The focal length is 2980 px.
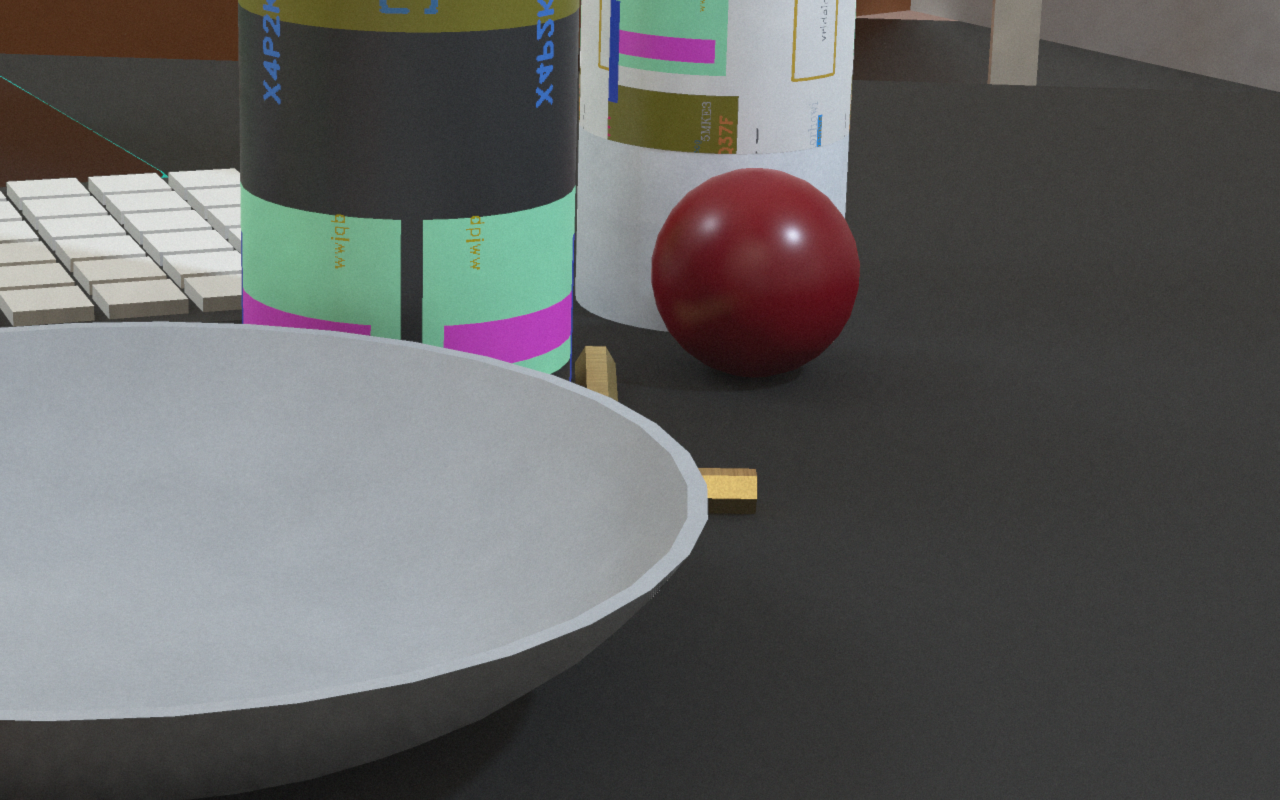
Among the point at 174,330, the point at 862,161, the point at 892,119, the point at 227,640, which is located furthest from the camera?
the point at 892,119

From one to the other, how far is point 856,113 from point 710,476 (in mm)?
361

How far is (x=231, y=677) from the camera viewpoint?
444 mm

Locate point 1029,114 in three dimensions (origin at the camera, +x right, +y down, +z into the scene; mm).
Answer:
(115, -84, 880)

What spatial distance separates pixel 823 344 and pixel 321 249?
121 millimetres

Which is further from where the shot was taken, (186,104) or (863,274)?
(186,104)

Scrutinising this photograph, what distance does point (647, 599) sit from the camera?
415 mm

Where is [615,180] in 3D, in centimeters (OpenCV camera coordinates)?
(-0.5, -4.7, 64.3)

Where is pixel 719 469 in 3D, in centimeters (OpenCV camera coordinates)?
(1.4, 1.2, 53.4)

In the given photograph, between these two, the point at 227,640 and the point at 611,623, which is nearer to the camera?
the point at 611,623

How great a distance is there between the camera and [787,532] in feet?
1.720

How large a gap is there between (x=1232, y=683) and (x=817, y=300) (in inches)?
6.16

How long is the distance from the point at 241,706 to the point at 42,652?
0.097 m

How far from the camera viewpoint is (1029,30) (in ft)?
12.122

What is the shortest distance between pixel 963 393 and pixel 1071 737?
17.4 cm

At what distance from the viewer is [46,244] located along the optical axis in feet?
2.123

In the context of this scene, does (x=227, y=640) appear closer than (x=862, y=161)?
Yes

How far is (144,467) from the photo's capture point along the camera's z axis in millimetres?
510

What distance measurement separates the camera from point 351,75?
1.696ft

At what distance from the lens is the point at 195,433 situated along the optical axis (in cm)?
51.4

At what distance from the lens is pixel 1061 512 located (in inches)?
21.21

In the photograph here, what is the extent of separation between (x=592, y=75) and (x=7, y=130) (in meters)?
0.208

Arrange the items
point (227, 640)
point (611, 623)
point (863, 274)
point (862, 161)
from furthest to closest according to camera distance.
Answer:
1. point (862, 161)
2. point (863, 274)
3. point (227, 640)
4. point (611, 623)
